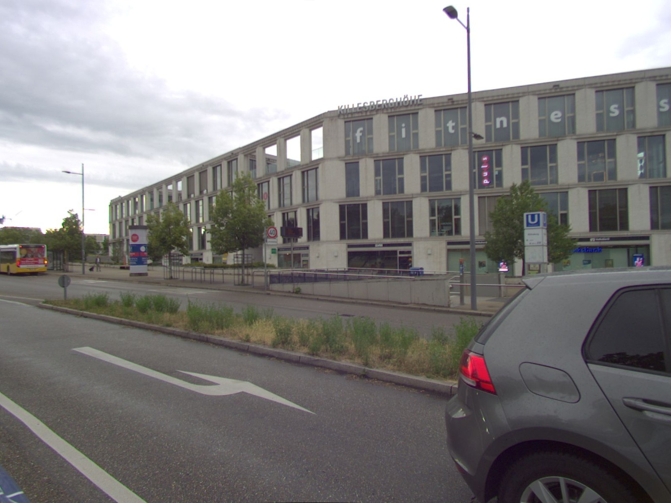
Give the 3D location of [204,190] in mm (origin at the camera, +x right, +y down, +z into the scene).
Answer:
(-19137, -8704, 60059)

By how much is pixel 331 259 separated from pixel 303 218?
18.8 ft

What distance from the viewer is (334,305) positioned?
16435 millimetres

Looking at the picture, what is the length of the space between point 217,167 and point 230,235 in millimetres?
36100

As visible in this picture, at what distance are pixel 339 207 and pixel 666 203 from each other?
2643 cm

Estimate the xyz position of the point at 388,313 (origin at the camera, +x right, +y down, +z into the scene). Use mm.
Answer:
(1760, 2019, 14217)

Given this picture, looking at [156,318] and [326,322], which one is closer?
[156,318]

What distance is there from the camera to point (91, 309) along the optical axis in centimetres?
1140

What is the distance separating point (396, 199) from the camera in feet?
128

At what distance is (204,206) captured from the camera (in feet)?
195

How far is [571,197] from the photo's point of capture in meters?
35.6

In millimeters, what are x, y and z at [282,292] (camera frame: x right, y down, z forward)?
(-2646, 1979, 20491)

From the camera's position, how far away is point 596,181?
35.4m

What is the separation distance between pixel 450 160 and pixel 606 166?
17410 mm

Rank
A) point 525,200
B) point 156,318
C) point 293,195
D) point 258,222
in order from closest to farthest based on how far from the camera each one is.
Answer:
point 156,318 < point 258,222 < point 525,200 < point 293,195

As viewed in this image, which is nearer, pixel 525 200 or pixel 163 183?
pixel 525 200

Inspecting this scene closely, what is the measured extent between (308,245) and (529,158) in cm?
2136

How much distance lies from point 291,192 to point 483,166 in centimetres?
1950

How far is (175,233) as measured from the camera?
2853cm

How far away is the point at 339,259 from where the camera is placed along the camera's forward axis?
40.3 m

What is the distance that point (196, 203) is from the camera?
62153 millimetres

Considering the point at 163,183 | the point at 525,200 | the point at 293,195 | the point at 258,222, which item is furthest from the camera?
the point at 163,183
